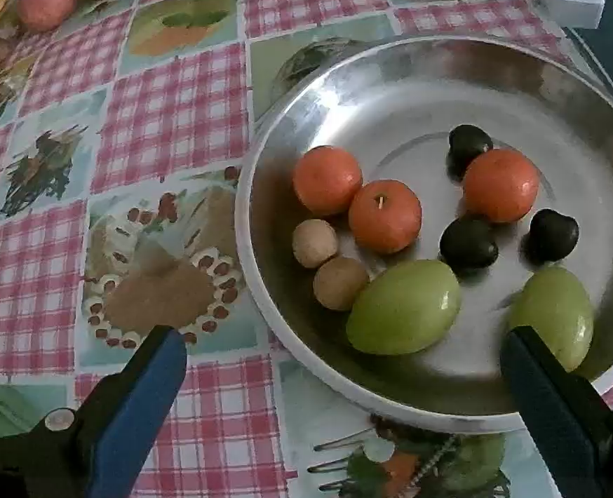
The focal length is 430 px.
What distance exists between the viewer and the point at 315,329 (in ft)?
0.621

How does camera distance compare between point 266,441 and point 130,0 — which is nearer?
point 266,441

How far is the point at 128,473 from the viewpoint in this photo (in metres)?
0.075

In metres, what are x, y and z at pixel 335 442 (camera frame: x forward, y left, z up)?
(0.180, -0.012, -0.087)

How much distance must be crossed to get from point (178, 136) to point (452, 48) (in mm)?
190

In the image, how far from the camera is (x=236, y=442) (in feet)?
0.613

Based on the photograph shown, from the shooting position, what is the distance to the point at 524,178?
0.604 feet

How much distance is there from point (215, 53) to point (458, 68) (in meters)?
0.189

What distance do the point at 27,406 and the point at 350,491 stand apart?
195mm

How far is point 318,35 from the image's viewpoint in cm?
30.1

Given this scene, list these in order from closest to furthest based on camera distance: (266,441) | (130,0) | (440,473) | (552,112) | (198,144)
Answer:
(440,473), (266,441), (552,112), (198,144), (130,0)

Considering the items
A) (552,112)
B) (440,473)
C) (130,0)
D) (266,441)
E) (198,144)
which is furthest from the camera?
(130,0)

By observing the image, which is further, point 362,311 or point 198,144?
point 198,144

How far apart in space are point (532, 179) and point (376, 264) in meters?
0.089

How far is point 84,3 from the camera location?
16.77 inches

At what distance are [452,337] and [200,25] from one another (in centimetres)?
32.0

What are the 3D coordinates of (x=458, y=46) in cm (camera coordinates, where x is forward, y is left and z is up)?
(23.5, -9.4, 12.6)

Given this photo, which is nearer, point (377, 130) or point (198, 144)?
point (377, 130)

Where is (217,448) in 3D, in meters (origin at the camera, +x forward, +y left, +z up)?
(0.187, 0.043, -0.095)

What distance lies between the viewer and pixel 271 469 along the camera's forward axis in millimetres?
178

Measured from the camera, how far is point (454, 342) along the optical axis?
0.190 m

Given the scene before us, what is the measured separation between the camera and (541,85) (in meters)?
0.222

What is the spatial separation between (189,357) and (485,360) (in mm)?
145
